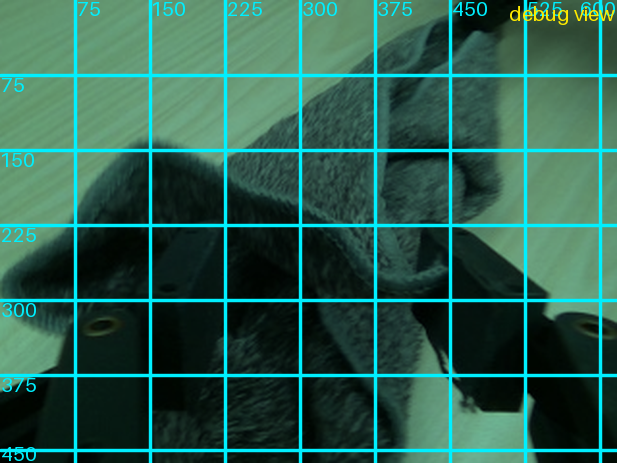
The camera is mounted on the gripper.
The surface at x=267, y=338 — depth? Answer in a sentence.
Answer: The surface at x=267, y=338 has a depth from the camera of 0.148m.
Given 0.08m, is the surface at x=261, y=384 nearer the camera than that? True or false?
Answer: False
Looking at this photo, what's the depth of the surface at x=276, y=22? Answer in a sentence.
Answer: Measured from the camera, the surface at x=276, y=22 is 0.267m away.
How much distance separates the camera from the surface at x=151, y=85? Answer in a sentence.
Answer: Looking through the camera, the surface at x=151, y=85 is about 0.231m away.
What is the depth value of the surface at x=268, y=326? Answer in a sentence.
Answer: The photo places the surface at x=268, y=326 at a depth of 0.154m.
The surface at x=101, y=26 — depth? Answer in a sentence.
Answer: The surface at x=101, y=26 is at a depth of 0.258m.
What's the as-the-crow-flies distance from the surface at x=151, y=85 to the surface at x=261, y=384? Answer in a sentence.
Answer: The surface at x=261, y=384 lies at a distance from the surface at x=151, y=85 of about 0.179m.
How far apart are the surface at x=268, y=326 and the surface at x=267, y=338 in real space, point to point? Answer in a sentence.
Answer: A straight line from the surface at x=268, y=326 to the surface at x=267, y=338 would be 0.007m long.
